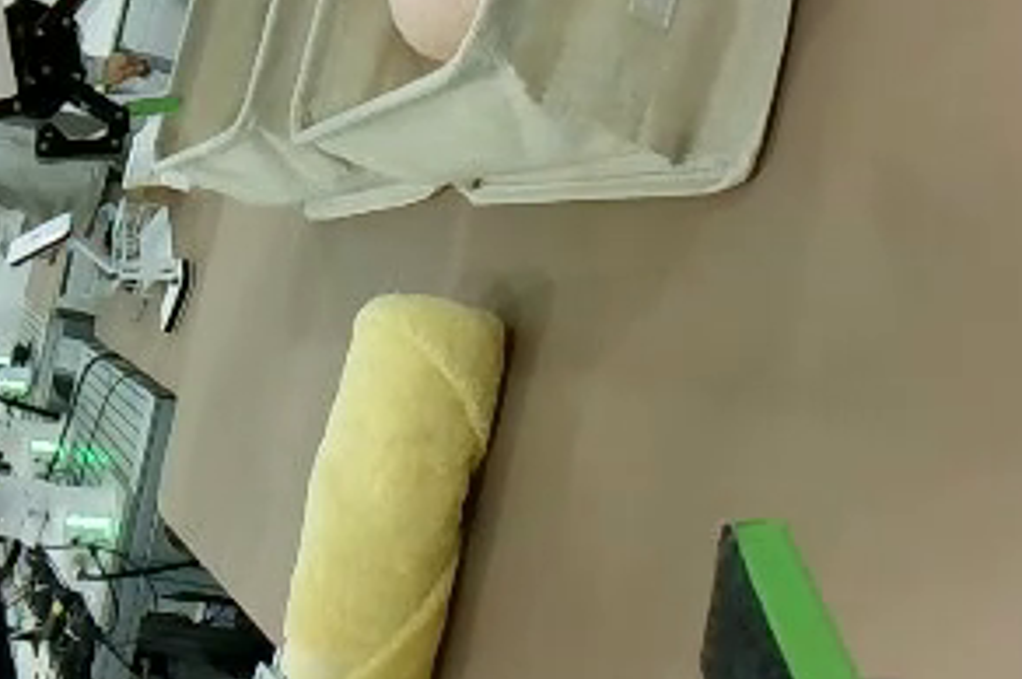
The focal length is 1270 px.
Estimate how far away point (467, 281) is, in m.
0.715
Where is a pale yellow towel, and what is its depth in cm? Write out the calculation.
Location: (393, 505)
Endpoints: (310, 491), (464, 528)
Apparent size = √((464 − 310)² + (528 − 491)²) = 158 px
Actual size ≈ 8.0 cm
Distance = focal length × actual size / apparent size = 1270 × 8.0 / 158 = 64.3 cm
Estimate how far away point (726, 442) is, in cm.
46.3
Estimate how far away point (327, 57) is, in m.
0.724
